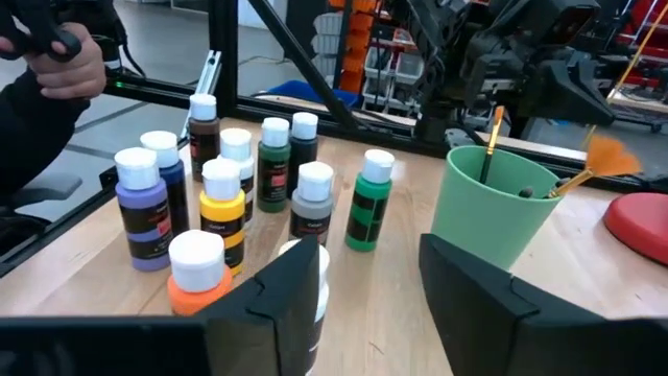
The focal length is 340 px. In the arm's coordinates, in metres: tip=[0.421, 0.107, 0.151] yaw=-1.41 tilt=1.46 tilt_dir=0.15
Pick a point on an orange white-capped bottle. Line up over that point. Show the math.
Orange white-capped bottle: pixel (200, 278)
Where the gripper would land: below the image
Offset right in the image ≈ -0.072 m
Offset up in the image ≈ 0.042 m
Image right, in the arm's axes = (cos(yaw), sin(yaw)) = (cos(-1.41), sin(-1.41)) = (0.160, -0.987)
Image up, in the arm's axes = (-sin(yaw), cos(yaw)) = (0.987, 0.160)
Move = offset right × image right + offset up × image up = -0.072 × (0.160, -0.987) + 0.042 × (0.987, 0.160) = (0.030, 0.078) m
Target = tip + move = (0.421, 0.107) + (0.030, 0.078) = (0.451, 0.185) m
Length of the move = √(0.030² + 0.078²) = 0.084 m
Lined up to begin with (within 0.02 m)? 0.084 ≥ 0.02, so no
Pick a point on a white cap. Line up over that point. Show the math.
White cap: pixel (198, 245)
Where the gripper would land: below the image
Offset right in the image ≈ -0.076 m
Offset up in the image ≈ 0.052 m
Image right, in the arm's axes = (cos(yaw), sin(yaw)) = (cos(-1.41), sin(-1.41)) = (0.160, -0.987)
Image up, in the arm's axes = (-sin(yaw), cos(yaw)) = (0.987, 0.160)
Move = offset right × image right + offset up × image up = -0.076 × (0.160, -0.987) + 0.052 × (0.987, 0.160) = (0.039, 0.083) m
Target = tip + move = (0.421, 0.107) + (0.039, 0.083) = (0.460, 0.190) m
Length of the move = √(0.039² + 0.083²) = 0.092 m
Lined up to begin with (within 0.02 m)? 0.092 ≥ 0.02, so no
